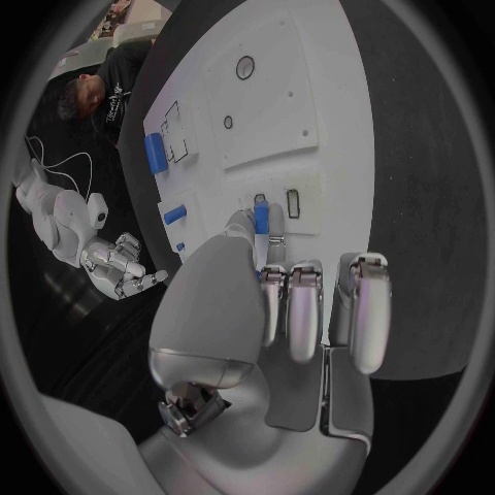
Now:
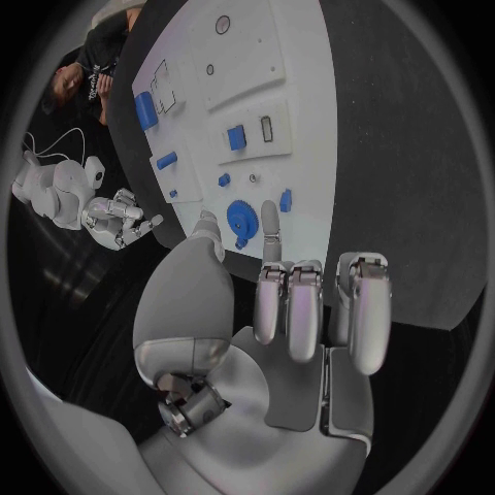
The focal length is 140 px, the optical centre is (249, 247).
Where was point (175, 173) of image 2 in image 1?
[184, 227]
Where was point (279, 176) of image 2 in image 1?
[302, 255]
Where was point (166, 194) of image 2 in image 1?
[173, 245]
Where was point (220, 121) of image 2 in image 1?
[237, 185]
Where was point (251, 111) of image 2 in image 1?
[275, 181]
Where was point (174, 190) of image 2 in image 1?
[182, 243]
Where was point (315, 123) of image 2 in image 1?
[348, 201]
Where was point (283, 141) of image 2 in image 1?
[311, 220]
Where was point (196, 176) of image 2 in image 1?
[207, 237]
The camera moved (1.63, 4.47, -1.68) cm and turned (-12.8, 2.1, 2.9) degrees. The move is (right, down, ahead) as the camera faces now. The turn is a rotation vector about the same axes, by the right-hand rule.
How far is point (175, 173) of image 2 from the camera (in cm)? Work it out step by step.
Same point in image 1: (184, 227)
Lens distortion: too large to triangulate
Estimated depth ≈ 24.5 cm
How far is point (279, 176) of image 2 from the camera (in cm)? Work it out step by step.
Same point in image 1: (302, 255)
Lens distortion: too large to triangulate
Estimated depth ≈ 17.6 cm
